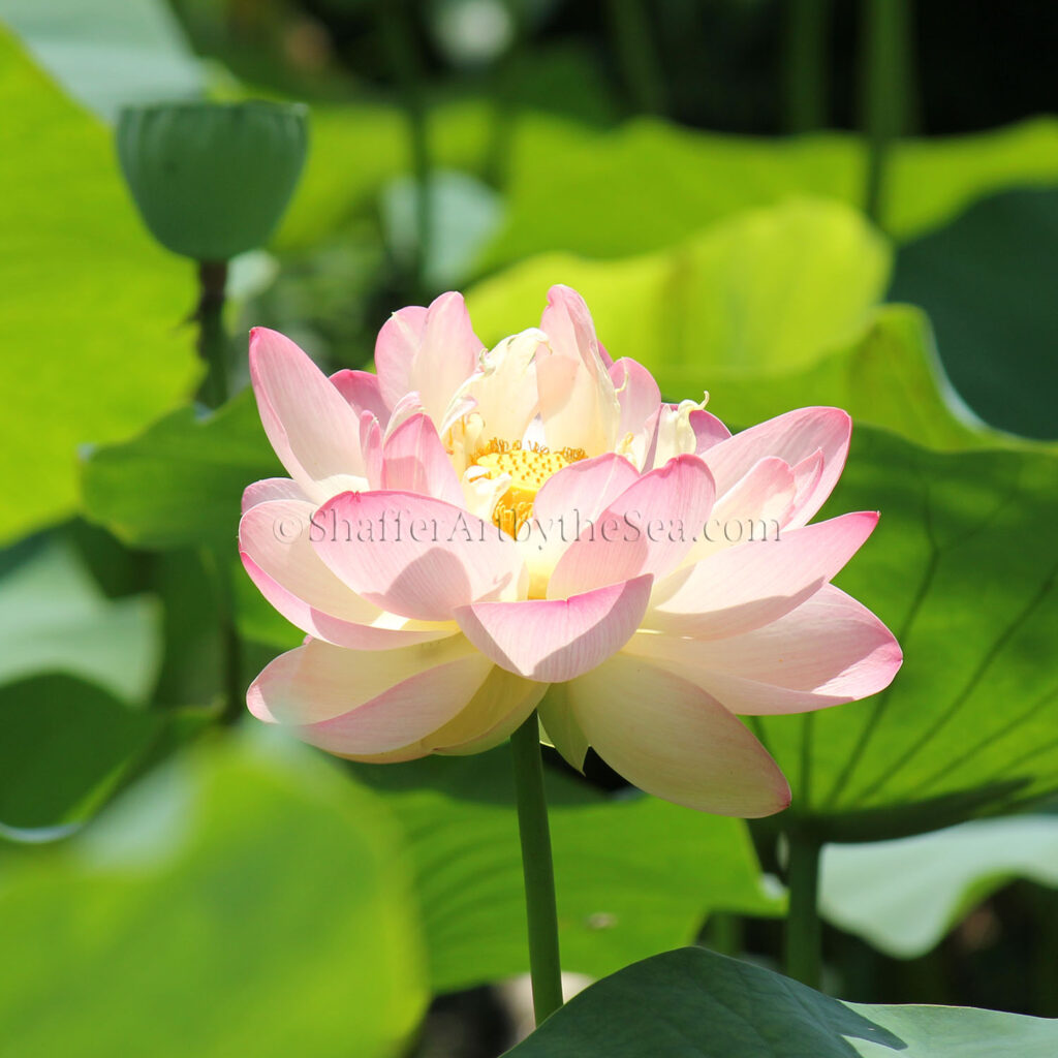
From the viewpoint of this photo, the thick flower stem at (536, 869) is 61 centimetres away.
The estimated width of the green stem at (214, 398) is 1 centimetre.
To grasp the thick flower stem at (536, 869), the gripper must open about 1 centimetre.
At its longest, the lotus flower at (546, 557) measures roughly 21 centimetres.
